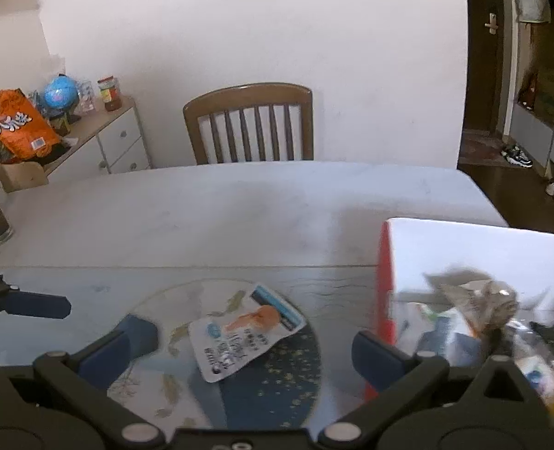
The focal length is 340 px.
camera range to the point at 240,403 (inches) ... 11
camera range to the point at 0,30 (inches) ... 31
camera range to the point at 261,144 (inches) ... 51
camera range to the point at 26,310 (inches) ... 8
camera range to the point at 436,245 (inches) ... 13
